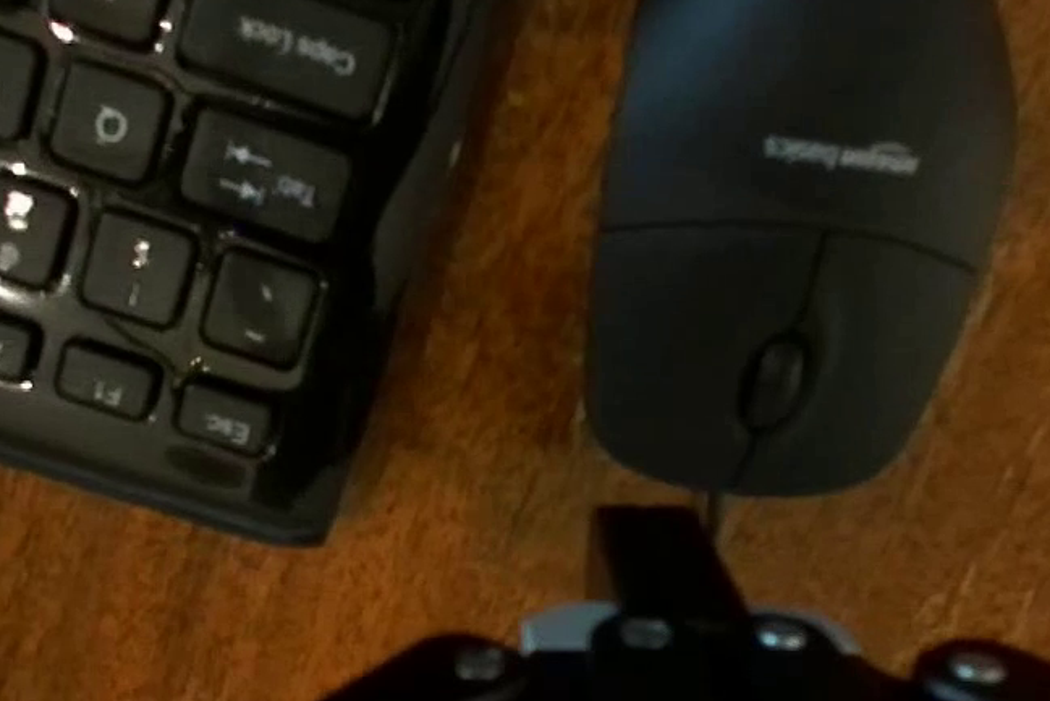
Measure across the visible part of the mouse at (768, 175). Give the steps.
Actual size ~ 6.0 cm
Edges: (609, 156), (1004, 205)
Apparent size = sqrt((1004 - 609)**2 + (205 - 156)**2) = 398 px
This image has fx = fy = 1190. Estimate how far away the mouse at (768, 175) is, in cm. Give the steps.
Distance = focal length * actual size / apparent size = 1190 * 6.0 / 398 = 17.9 cm
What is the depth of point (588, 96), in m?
0.193
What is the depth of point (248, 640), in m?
0.221
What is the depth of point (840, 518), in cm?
21.8
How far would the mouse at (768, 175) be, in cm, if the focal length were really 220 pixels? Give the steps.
Distance = focal length * actual size / apparent size = 220 * 6.0 / 398 = 3.3 cm
